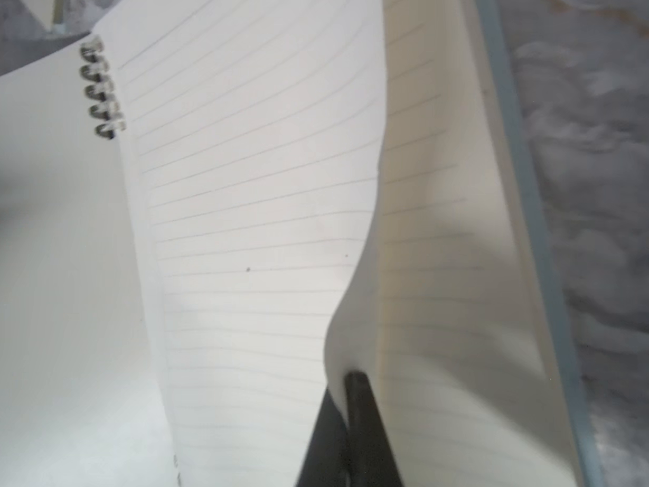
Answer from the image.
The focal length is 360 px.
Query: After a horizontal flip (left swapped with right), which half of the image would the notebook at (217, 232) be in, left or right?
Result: right
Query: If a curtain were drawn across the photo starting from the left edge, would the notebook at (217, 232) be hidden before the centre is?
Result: yes
